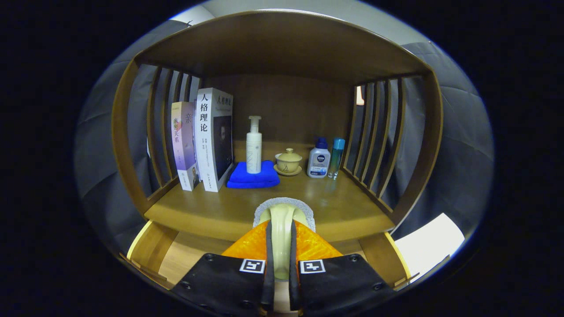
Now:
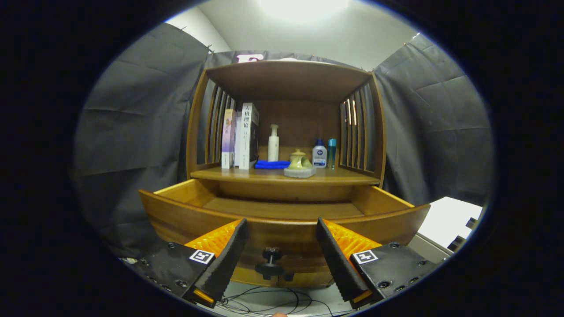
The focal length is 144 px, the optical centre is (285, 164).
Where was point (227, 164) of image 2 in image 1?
[188, 184]
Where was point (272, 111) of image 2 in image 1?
[254, 92]
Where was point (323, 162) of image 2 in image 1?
[324, 170]
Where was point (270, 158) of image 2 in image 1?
[250, 166]
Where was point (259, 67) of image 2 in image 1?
[226, 26]
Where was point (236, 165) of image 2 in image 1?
[202, 183]
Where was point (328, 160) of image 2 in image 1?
[330, 167]
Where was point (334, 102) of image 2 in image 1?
[347, 82]
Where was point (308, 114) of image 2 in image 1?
[307, 96]
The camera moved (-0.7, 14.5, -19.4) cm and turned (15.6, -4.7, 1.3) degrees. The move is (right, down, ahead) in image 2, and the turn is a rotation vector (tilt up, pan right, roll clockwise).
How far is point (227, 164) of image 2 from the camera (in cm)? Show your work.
In image 1: (188, 184)
Lens distortion: too large to triangulate
Depth by eye ≈ 47.7 cm
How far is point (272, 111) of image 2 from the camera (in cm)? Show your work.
In image 1: (254, 92)
Lens distortion: too large to triangulate
Depth by eye ≈ 66.3 cm
